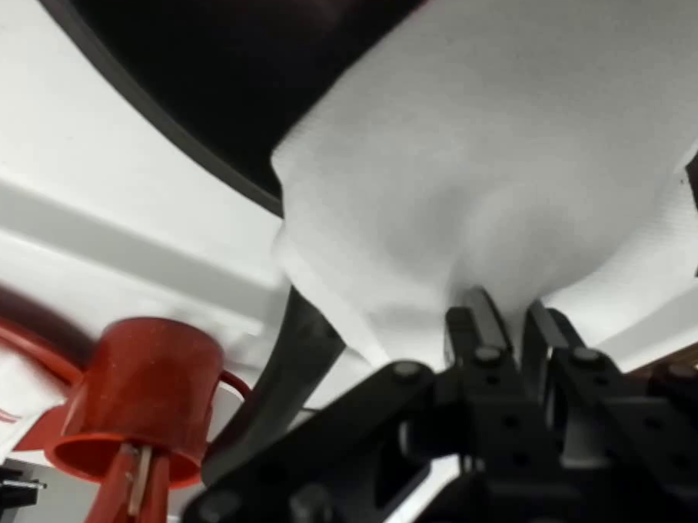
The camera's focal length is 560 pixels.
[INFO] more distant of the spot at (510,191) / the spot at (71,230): the spot at (71,230)
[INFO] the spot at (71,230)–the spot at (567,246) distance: 23.8 cm
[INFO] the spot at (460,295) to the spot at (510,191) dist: 3.3 cm
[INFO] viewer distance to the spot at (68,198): 28.2 cm
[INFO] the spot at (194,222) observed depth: 29.1 cm
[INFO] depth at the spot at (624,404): 9.9 cm
